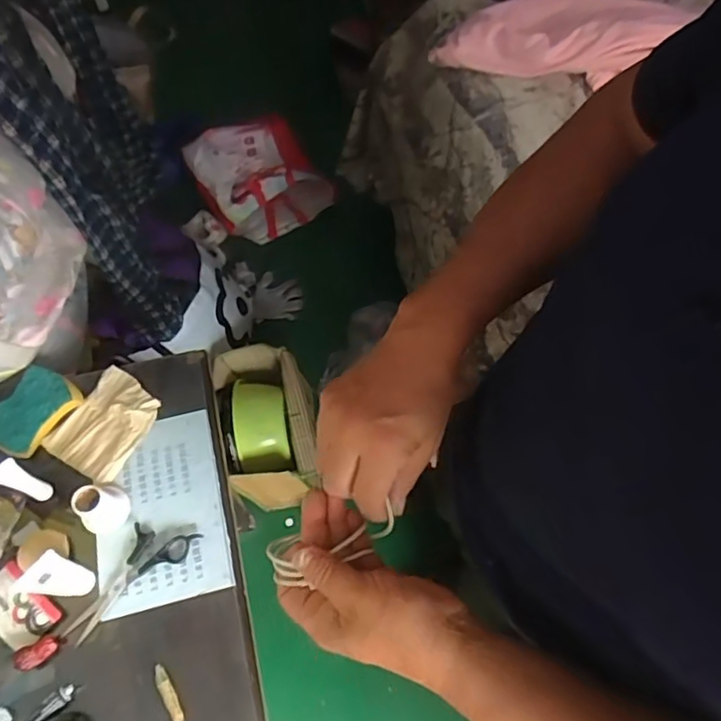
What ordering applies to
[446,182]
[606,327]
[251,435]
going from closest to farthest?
1. [606,327]
2. [446,182]
3. [251,435]

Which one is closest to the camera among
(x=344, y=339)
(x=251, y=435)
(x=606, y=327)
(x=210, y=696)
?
(x=606, y=327)

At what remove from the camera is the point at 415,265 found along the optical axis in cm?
133.8

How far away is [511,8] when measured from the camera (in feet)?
3.778

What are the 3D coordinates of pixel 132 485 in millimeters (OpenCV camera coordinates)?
(-268, 147, 681)

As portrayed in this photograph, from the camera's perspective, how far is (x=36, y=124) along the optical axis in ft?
1.963

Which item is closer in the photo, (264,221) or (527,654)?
(527,654)

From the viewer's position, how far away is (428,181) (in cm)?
121.8

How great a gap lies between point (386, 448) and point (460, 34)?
1037mm

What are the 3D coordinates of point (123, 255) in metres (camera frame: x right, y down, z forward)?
(-0.315, -0.140, 0.772)

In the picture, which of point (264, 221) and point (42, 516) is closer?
point (42, 516)

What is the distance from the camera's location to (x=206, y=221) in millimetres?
1829

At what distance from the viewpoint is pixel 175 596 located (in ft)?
2.071

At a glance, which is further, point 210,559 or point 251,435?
point 251,435

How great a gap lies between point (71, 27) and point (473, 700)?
3.000 ft

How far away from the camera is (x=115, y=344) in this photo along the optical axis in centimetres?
137.6

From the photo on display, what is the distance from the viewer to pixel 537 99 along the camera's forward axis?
1.101 metres

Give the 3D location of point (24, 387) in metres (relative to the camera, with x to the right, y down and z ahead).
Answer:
(-0.405, 0.033, 0.701)

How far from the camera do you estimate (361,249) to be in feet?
6.110

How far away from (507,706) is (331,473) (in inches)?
7.23

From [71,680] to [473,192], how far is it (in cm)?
97.1

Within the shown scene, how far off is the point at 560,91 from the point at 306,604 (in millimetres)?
1050

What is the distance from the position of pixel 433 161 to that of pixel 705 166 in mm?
941
